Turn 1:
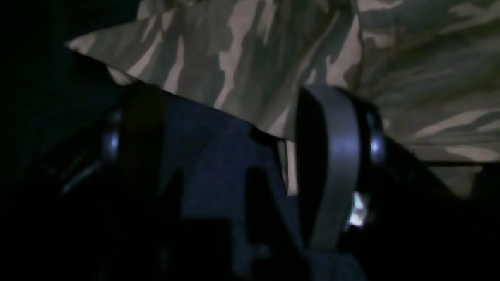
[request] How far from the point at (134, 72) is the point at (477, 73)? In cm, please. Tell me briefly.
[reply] Just about 22.2 cm.
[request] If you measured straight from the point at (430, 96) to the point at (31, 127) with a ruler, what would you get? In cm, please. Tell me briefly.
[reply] 28.1 cm or so.
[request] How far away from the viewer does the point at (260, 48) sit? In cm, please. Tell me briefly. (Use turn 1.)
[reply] Roughly 26.3 cm.
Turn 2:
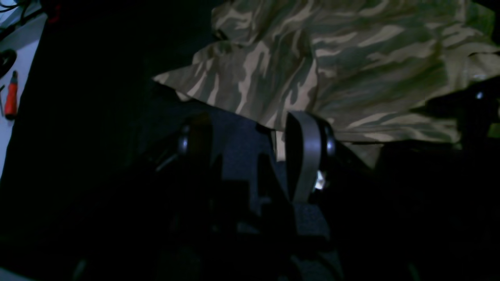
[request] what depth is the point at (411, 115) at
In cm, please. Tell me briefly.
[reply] 20.7 cm or so.
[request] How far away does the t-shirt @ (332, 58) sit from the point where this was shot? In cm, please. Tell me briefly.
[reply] It's about 24.5 cm away.
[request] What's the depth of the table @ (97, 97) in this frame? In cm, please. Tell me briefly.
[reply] About 32.9 cm.
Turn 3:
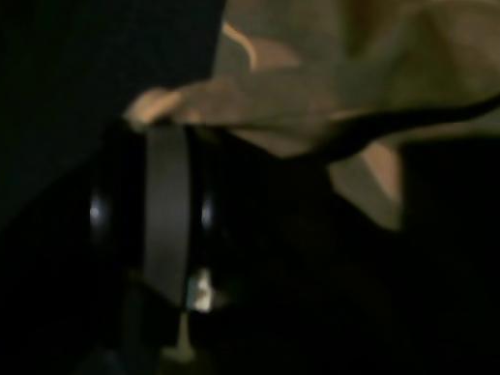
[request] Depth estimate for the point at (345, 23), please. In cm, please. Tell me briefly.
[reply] It's roughly 14.6 cm from the lens.
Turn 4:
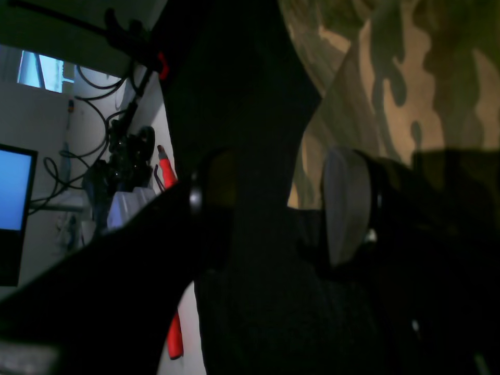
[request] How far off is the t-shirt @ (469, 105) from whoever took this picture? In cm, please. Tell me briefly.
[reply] Estimated at 11.8 cm.
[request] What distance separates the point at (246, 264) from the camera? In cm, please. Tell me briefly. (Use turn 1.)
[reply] Somewhere near 21.8 cm.
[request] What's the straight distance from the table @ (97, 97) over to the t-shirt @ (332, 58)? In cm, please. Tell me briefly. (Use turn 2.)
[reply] The distance is about 34.6 cm.
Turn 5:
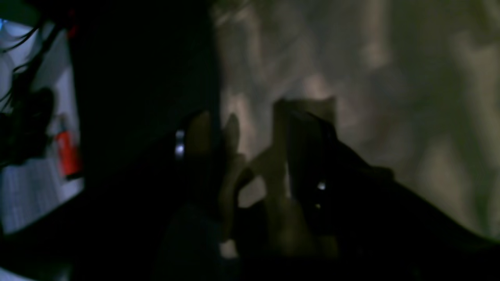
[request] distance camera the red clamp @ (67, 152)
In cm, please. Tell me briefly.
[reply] About 29.4 cm from the camera.
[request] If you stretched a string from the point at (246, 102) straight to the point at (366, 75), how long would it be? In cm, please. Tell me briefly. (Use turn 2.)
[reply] About 14.0 cm.
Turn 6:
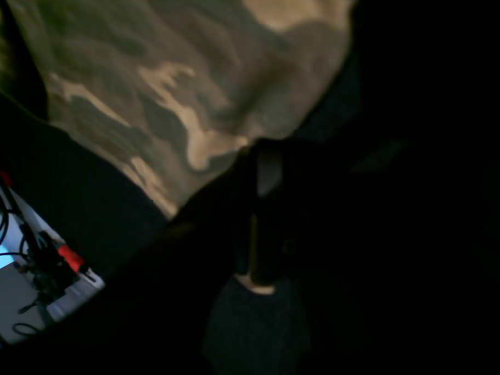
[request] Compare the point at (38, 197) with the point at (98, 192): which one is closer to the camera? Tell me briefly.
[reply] The point at (98, 192), I think.
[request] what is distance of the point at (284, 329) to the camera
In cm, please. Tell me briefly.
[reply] The depth is 17.3 cm.
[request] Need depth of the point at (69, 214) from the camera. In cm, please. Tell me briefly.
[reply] 37.0 cm or so.
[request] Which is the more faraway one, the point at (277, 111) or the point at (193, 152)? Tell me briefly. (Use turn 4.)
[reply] The point at (193, 152) is further.
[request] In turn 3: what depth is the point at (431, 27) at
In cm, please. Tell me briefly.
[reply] It's about 13.4 cm away.
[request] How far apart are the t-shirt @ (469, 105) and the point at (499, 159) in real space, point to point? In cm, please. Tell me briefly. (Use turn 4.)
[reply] Roughly 2.8 cm.
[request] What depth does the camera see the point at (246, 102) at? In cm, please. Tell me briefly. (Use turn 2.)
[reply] The depth is 26.5 cm.
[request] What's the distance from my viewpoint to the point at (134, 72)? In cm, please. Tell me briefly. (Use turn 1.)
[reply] 27.7 cm from the camera.
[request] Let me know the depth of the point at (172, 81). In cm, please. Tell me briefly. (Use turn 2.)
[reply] I'd estimate 29.8 cm.
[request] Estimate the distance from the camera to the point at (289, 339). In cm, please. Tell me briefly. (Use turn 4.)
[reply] About 23.7 cm.
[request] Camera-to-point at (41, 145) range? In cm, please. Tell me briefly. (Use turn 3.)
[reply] Estimated at 26.3 cm.
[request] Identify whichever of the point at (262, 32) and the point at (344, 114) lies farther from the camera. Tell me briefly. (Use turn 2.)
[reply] The point at (262, 32) is the more distant one.
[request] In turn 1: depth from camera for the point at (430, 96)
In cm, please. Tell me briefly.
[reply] About 22.3 cm from the camera.
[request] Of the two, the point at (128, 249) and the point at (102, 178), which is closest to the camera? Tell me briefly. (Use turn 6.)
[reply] The point at (102, 178), by the look of it.
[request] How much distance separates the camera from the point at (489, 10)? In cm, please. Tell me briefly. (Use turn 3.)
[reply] 12.8 cm.
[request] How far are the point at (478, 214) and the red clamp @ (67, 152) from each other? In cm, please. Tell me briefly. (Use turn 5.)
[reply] approx 41.1 cm
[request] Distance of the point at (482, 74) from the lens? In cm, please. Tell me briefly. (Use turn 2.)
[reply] 20.1 cm from the camera.
